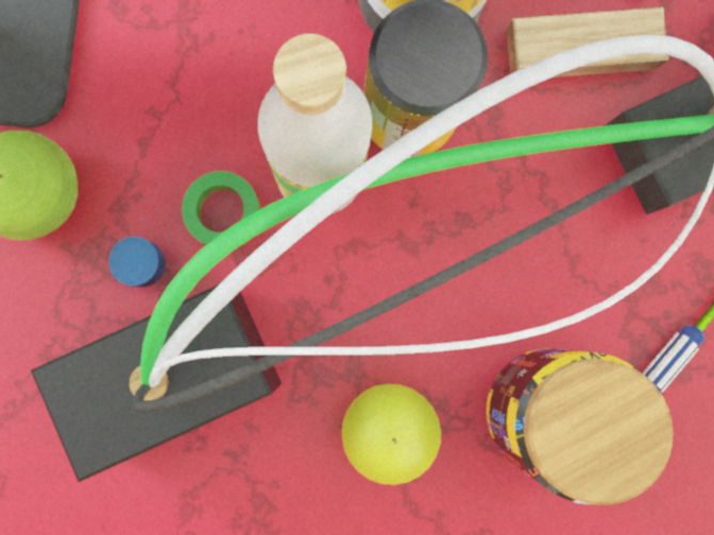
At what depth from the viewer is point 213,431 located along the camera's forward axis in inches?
22.16

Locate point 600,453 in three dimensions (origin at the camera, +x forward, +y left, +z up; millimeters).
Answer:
(455, -131, -100)

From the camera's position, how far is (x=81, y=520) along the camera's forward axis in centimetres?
55.6

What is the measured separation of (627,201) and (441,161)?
0.639ft

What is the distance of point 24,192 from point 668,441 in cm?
40.0

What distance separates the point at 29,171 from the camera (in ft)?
1.671

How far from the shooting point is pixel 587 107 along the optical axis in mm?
586

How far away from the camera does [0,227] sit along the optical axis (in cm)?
51.8

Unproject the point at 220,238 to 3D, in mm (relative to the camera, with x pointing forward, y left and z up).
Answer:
(404, 66, 14)

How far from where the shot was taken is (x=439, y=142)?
1.806 feet

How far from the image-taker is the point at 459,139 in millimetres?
582

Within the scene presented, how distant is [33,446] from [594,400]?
1.196 feet

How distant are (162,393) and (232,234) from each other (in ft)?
0.384

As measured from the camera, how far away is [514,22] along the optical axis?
1.854 feet

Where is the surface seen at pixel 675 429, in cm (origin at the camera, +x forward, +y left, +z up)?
(57.1, -21.3, -10.9)

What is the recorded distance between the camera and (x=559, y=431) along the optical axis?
0.456 m

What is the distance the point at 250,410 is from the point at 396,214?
6.55 inches

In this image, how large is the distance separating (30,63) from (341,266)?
255mm
